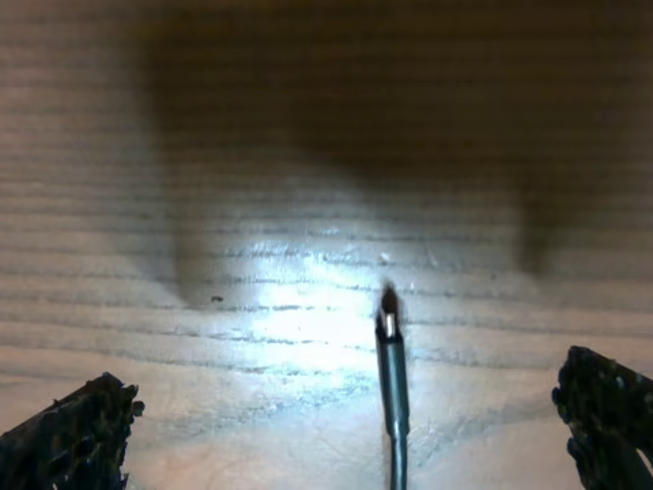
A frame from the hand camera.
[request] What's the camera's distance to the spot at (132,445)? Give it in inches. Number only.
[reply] 5.5
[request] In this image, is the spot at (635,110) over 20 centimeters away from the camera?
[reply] Nope.
